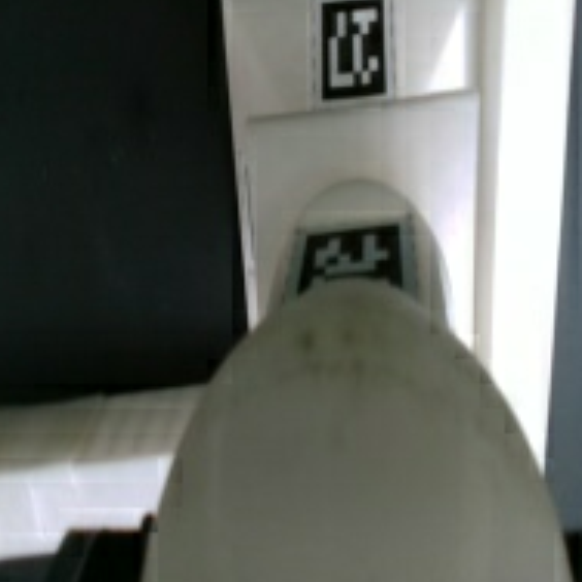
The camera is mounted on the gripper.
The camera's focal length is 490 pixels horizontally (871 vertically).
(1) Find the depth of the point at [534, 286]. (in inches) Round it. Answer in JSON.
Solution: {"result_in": 6}
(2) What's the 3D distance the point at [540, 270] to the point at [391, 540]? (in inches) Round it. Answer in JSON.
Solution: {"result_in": 5}
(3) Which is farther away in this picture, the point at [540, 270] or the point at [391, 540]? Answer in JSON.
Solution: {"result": "point at [540, 270]"}
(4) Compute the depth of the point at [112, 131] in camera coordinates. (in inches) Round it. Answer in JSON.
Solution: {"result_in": 7}
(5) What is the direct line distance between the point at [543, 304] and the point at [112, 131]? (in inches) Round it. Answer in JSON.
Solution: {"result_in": 6}
